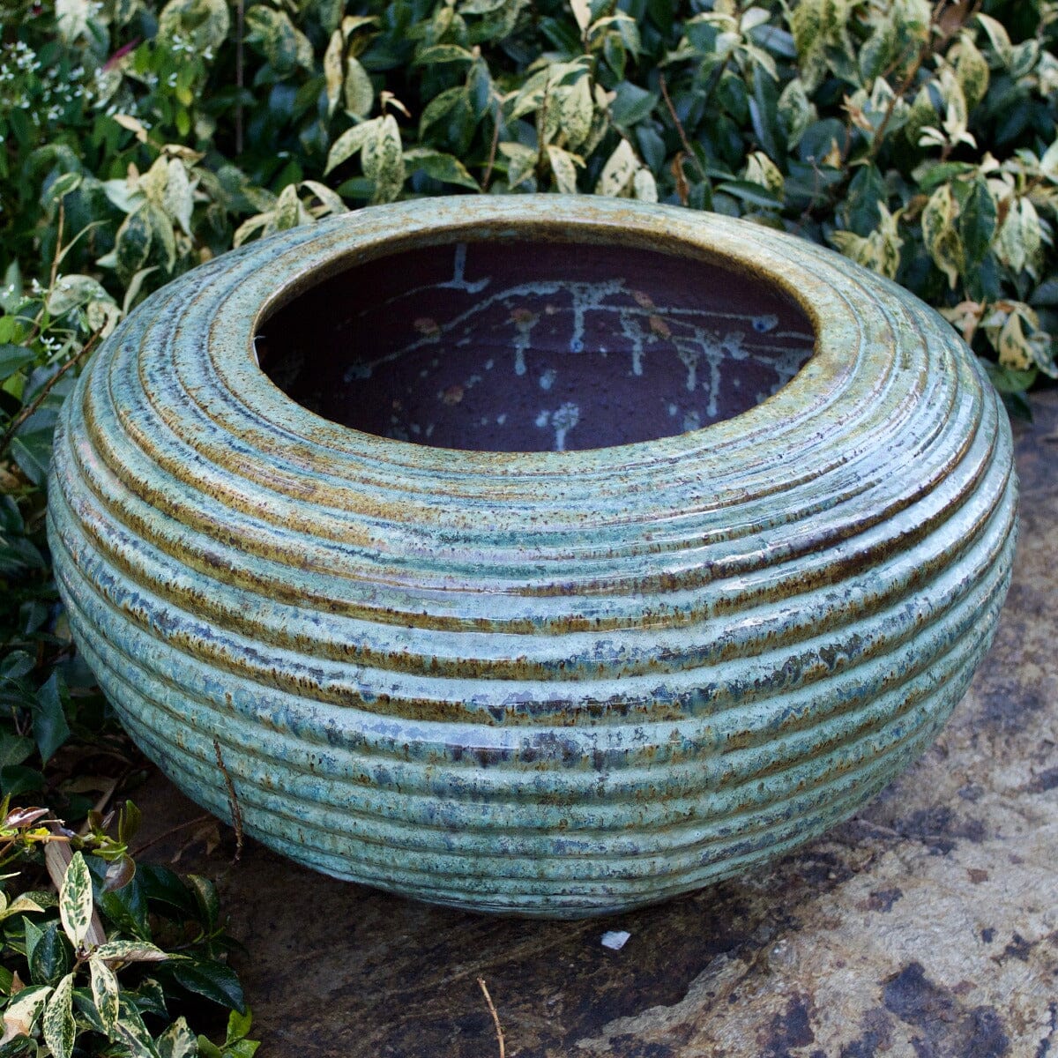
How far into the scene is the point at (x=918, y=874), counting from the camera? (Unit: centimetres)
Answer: 122 cm.
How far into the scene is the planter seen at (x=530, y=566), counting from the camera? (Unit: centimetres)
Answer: 94 cm.
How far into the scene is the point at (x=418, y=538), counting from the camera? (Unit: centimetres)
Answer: 95 cm.
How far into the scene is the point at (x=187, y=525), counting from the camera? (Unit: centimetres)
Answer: 99 cm.
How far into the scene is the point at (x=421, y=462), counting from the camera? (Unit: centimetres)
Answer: 100 cm.
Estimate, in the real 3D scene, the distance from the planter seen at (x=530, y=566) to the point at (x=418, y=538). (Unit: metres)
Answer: 0.06 m.
